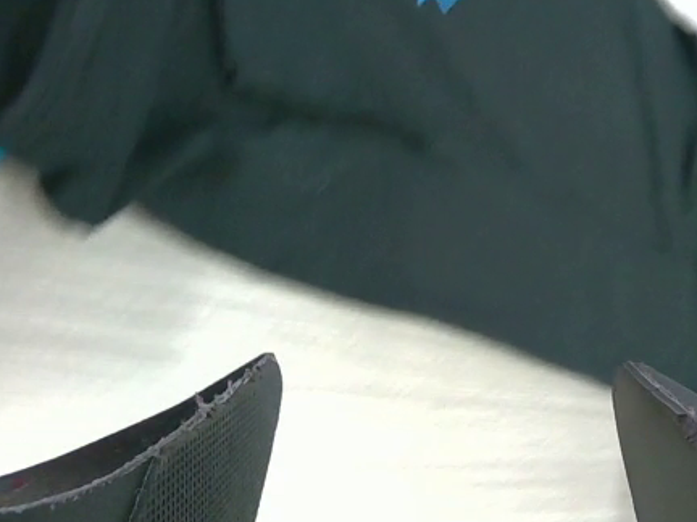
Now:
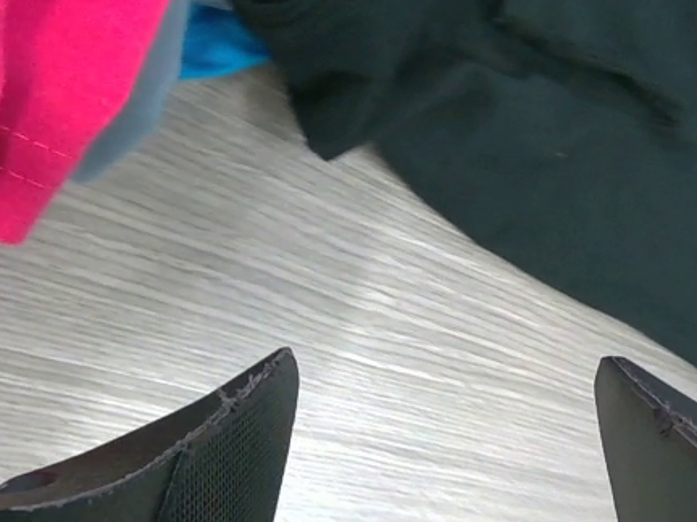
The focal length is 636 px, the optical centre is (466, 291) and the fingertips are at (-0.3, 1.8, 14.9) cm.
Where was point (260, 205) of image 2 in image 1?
[37, 280]
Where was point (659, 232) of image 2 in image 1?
[436, 236]
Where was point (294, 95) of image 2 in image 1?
[44, 181]
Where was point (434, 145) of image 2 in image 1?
[193, 202]
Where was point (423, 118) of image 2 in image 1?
[177, 181]
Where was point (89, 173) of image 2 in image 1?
out of view
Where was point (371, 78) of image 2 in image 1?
[113, 155]
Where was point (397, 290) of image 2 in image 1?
[192, 327]
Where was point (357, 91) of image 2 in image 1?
[102, 168]
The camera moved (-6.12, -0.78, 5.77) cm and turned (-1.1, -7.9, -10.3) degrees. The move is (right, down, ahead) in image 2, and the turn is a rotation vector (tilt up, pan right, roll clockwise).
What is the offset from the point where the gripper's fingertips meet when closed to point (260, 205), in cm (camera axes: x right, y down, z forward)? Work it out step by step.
In image 1: (37, 280)
Lens distortion: small
Corrected for the turn = (37, 280) rotated by (1.1, 7.9, 10.3) degrees = (162, 206)
Shift in x = 162 - 260 = -98 px
Pixels from centre = 162 - 466 = -304 px
Depth = (focal length × move right - pixels from centre × move ahead) / shift = (636 × (-6.12) - (-304) × 5.77) / (-98) = (-3892.32 - (-1754.08)) / (-98) = -2138.24 / (-98) = 21.8 cm
Right of the camera = (x - centre x) × depth / focal length = (260 - 466) × 21.8 / 636 = -7.1 cm
Down from the camera = (y - centre y) × depth / focal length = (205 - 291) × 21.8 / 636 = -2.9 cm
Offset = (right, down, depth) - fingertips = (-7.1, -2.9, 21.8) - (-0.3, 1.8, 14.9) = (-6.8, -4.7, 6.9) cm
Would the fingertips close on that exact spot? no
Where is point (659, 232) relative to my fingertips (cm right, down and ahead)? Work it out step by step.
In image 1: (436, 236)
Lens distortion: small
Corrected for the turn = (436, 236) rotated by (1.1, 7.9, 10.3) degrees = (535, 227)
Shift in x = 535 - 659 = -124 px
Pixels from centre = 535 - 466 = 69 px
Depth = (focal length × move right - pixels from centre × move ahead) / shift = (636 × (-6.12) - 69 × 5.77) / (-124) = (-3892.32 - 398.13) / (-124) = -4290.45 / (-124) = 34.6 cm
Right of the camera = (x - centre x) × depth / focal length = (659 - 466) × 34.6 / 636 = 10.5 cm
Down from the camera = (y - centre y) × depth / focal length = (232 - 291) × 34.6 / 636 = -3.2 cm
Offset = (right, down, depth) - fingertips = (10.5, -3.2, 34.6) - (-0.3, 1.8, 14.9) = (10.8, -5.0, 19.7) cm
Would the fingertips close on that exact spot? no
